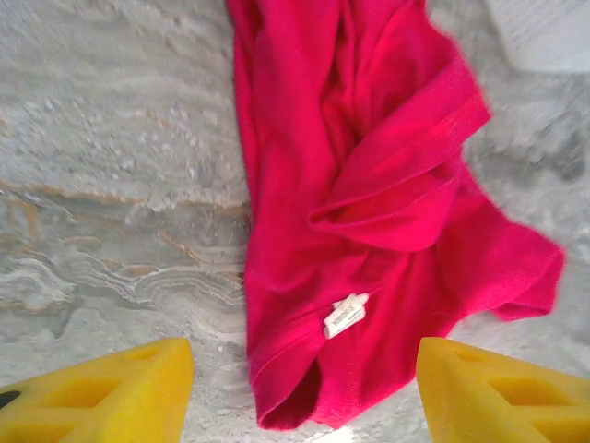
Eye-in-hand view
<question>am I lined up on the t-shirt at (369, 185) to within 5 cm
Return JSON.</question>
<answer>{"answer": true}</answer>
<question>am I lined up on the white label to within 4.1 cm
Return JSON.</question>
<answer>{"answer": false}</answer>
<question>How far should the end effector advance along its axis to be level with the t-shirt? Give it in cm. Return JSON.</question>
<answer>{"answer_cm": 12.0}</answer>
